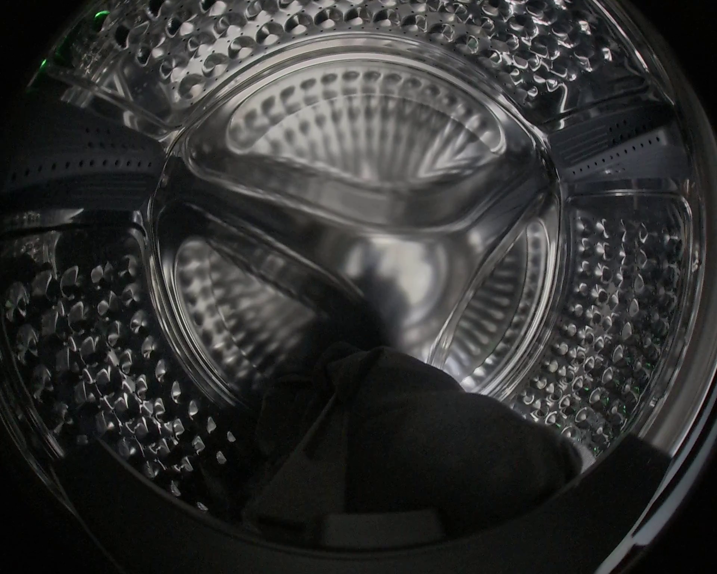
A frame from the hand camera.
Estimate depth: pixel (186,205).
About 13.5 centimetres.

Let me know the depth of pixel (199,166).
Looks like 12.6 centimetres.

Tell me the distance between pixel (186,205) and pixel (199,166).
It's about 3.8 centimetres.

